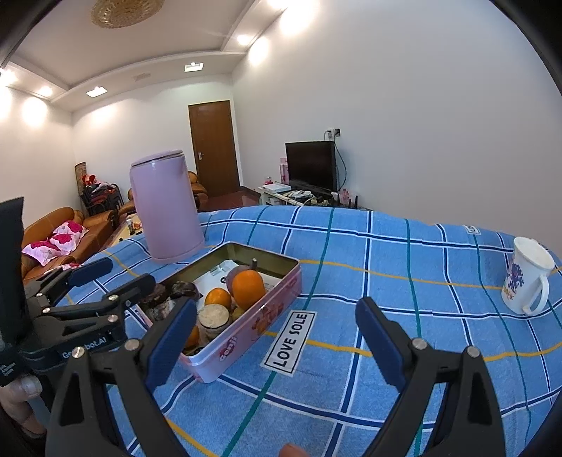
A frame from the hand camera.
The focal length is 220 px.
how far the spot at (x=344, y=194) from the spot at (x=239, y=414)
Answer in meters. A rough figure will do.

About 1.73 meters, straight-line.

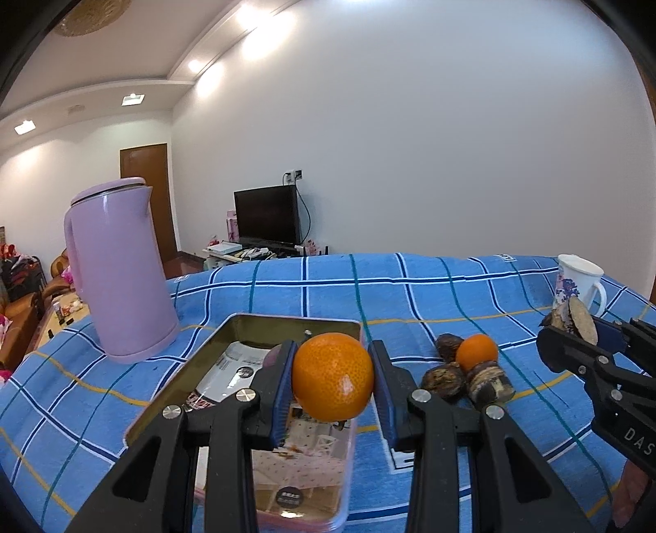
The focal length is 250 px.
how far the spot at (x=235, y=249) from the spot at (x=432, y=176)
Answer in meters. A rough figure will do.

About 1.72 meters, straight-line.

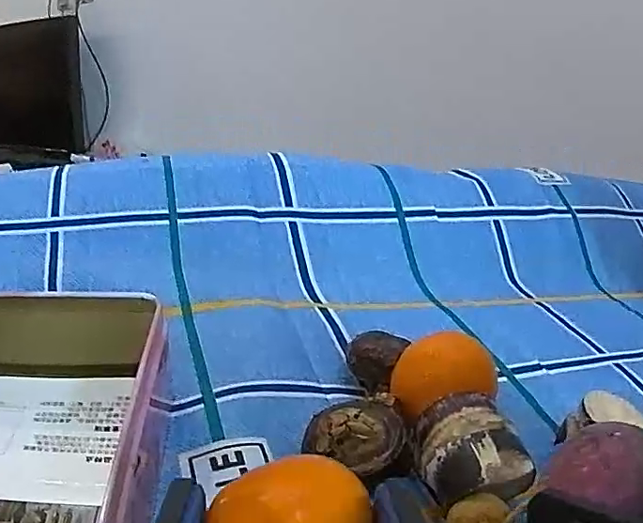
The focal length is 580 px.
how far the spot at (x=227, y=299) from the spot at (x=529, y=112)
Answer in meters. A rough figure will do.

About 1.13 meters, straight-line.

